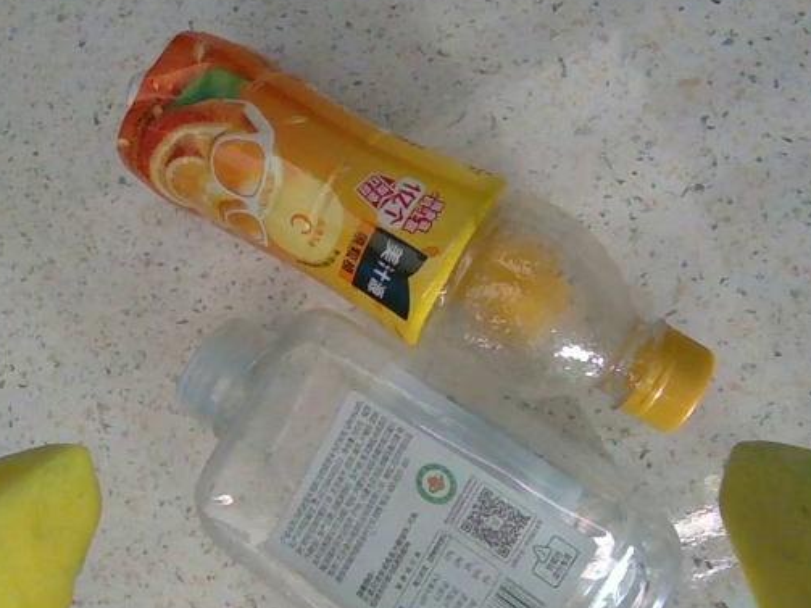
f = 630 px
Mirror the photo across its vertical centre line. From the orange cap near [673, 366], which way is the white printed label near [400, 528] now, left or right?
right
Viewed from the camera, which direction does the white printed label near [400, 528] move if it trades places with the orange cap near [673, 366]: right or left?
right
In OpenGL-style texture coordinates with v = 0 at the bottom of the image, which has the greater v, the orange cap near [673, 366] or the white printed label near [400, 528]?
the orange cap
